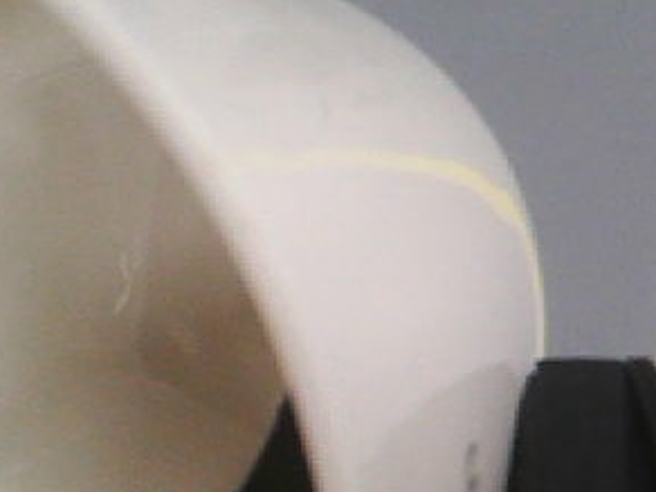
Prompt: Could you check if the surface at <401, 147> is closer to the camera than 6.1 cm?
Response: No

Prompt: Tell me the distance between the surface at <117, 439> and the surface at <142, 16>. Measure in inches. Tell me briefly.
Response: The distance of the surface at <117, 439> from the surface at <142, 16> is about 3.8 in.

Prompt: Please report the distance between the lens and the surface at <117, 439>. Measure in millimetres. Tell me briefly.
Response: In camera coordinates, the surface at <117, 439> has a depth of 173 mm.

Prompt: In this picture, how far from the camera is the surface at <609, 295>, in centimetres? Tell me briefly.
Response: The surface at <609, 295> lies at roughly 131.4 cm from the camera.

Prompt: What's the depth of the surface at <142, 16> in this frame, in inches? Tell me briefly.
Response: The surface at <142, 16> is at a depth of 3.5 in.

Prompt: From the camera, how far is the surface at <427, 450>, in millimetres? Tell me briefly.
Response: The range from the camera to the surface at <427, 450> is 94 mm.

